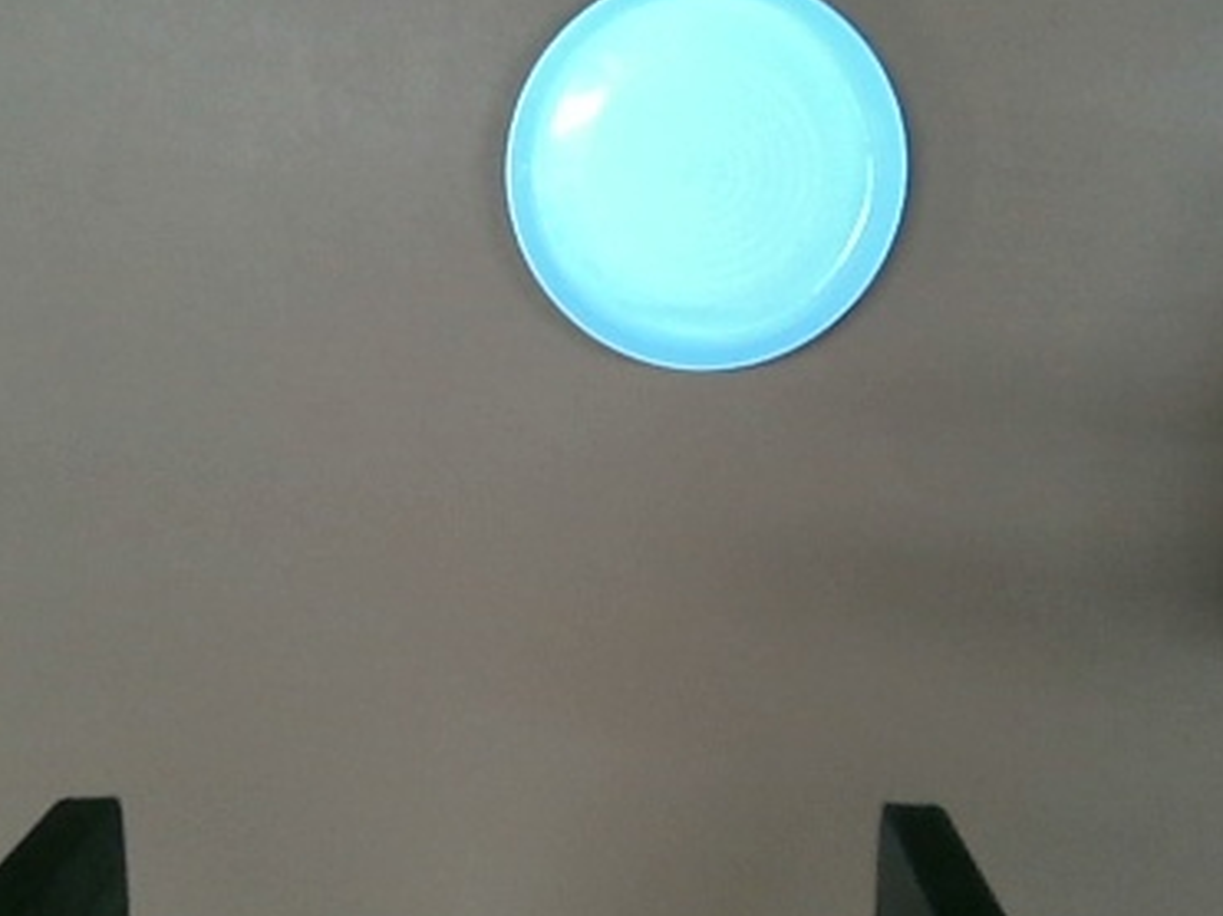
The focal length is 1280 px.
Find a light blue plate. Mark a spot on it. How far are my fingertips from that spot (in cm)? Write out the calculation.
Where the fingertips would meet: at (500, 876), depth ≈ 16.4 cm
Light blue plate: at (707, 163), depth ≈ 60.2 cm
Ahead = object depth - fingertip depth = 60.2 - 16.4 = 43.8 cm
Right of the fingertips ≈ 7.0 cm
Down from the fingertips ≈ -17.1 cm
Total distance = √(ahead² + right² + down²) = √(43.8² + 7.0² + (-17.1)²) = 47.5 cm
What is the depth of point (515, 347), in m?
0.632
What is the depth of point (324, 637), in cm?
66.5
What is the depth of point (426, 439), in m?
0.644
